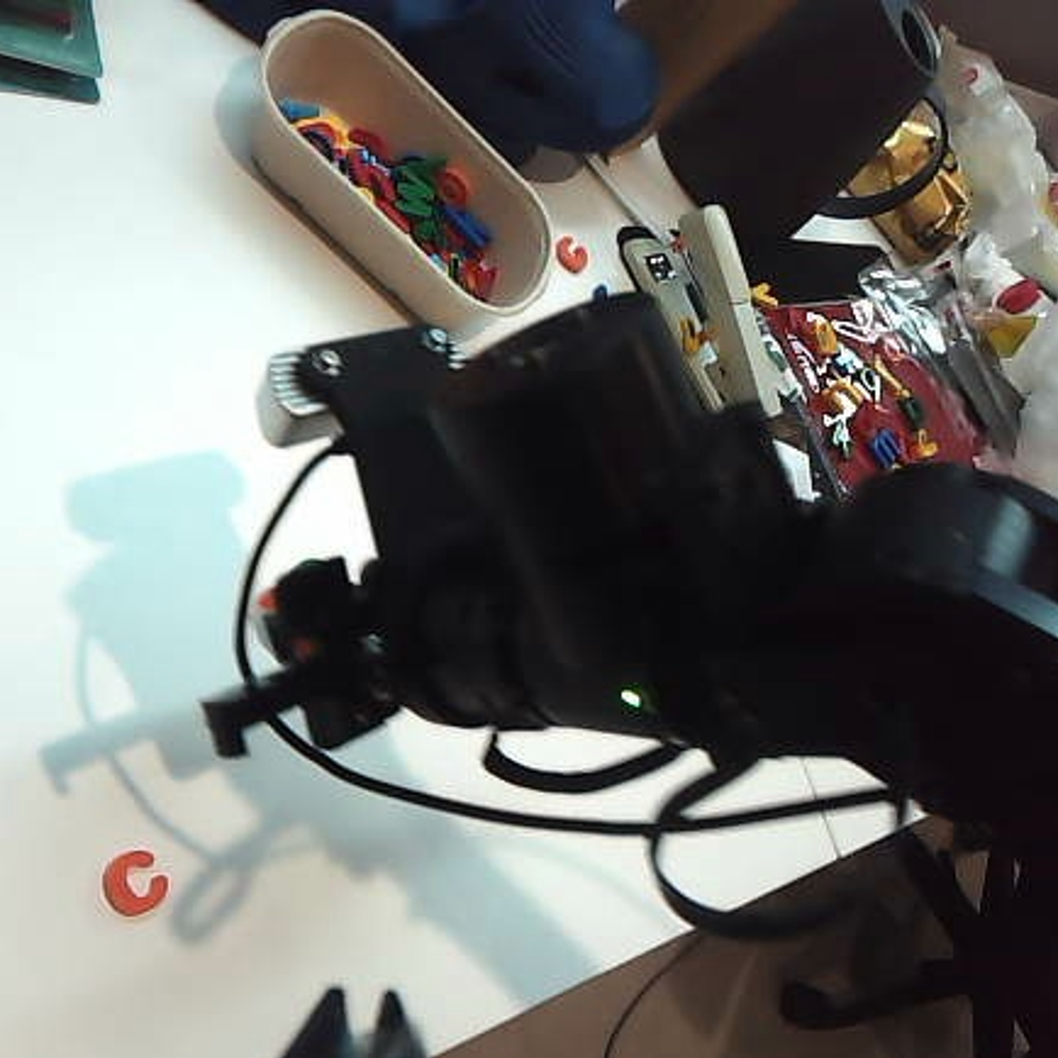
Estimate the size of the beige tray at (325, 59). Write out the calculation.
Actual size ≈ 19.0 cm
Edges: (263, 45), (525, 307)
Apparent size = √((525 − 263)² + (307 − 45)²) = 371 px
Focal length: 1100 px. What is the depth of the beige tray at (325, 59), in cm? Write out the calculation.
Distance = focal length × actual size / apparent size = 1100 × 19.0 / 371 = 56.3 cm
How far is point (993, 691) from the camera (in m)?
0.218
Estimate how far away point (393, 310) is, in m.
0.622
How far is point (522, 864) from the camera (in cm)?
53.8
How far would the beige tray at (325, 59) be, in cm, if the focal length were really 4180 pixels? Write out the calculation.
Distance = focal length × actual size / apparent size = 4180 × 19.0 / 371 = 214.1 cm
